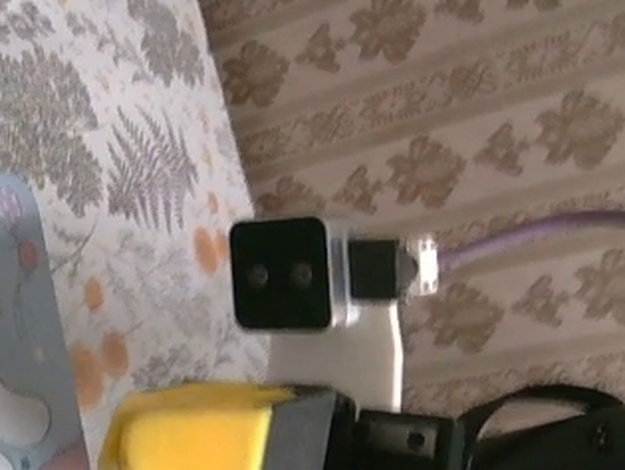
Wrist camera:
How far is it from the spot at (290, 353) over to the spot at (594, 365) (millimetres)? Tell me briefly. I get 518 mm.
Need depth of the spot at (594, 365) from the camera. (in millimetres) Tell me briefly. 725 mm, roughly.
Estimate the camera's range to the spot at (185, 50). (in millimetres) Tell me briefly. It's 685 mm away.
Work out how far the spot at (497, 121) is from the camera's viewpoint. (in millimetres) Tell me briefly. Approximately 731 mm.
How far away from the viewer does the spot at (290, 353) sit (millimetres)? Tell me briefly. It's roughly 280 mm from the lens.
What's the z-distance of the spot at (62, 389) from the camera (millimetres)? Tell me briefly. It's 280 mm away.
Is it the spot at (322, 145) or the spot at (110, 94) that's closer to the camera? Tell me briefly. the spot at (110, 94)
